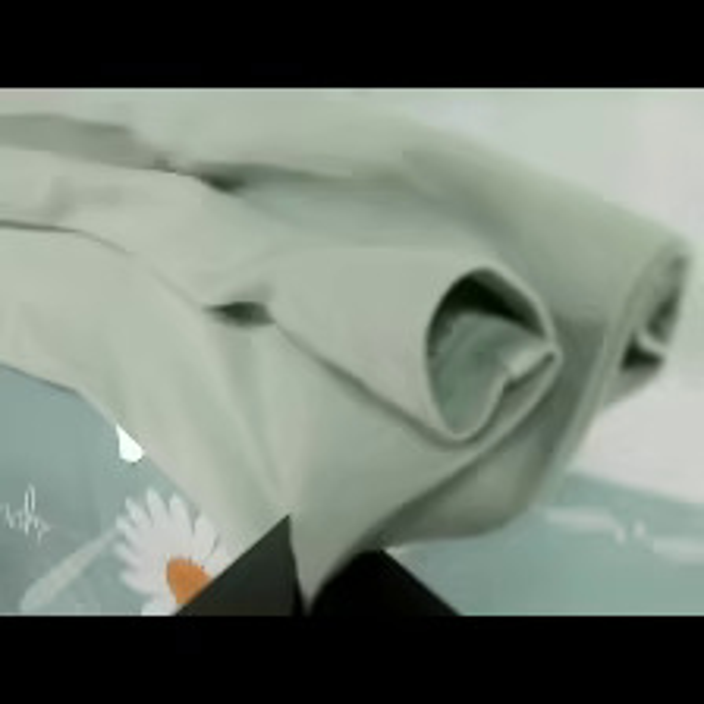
Input: How much is the distance from the point at (161, 561) to the point at (636, 507)?
Options: 27 centimeters | 50 centimeters
Output: 27 centimeters
Input: quick check: the point at (645, 378) or the point at (149, 576) closer to cam?
Options: the point at (645, 378) | the point at (149, 576)
Output: the point at (645, 378)
Input: I'd like the distance from the camera to the point at (548, 183).
Options: 23 centimeters | 11 centimeters | 99 centimeters | 47 centimeters
Output: 23 centimeters
Input: Camera-to-point at (576, 435) range?
Options: 25 centimeters | 8 centimeters | 14 centimeters | 46 centimeters
Output: 25 centimeters
Input: Which is the closer of the two, the point at (161, 561) or the point at (557, 469)?
Options: the point at (161, 561) | the point at (557, 469)
Output: the point at (557, 469)
Input: Can you tell how far the point at (636, 507) is from the camera?
Options: 12 centimeters | 25 centimeters
Output: 25 centimeters
Input: Report the point-to-point distance between the point at (557, 469) and the point at (149, 576).
Options: 27 centimeters | 52 centimeters
Output: 27 centimeters
Input: Measure how far the point at (576, 435) and the point at (645, 378) are from each other. A rough figure will do.
Output: 3 centimeters
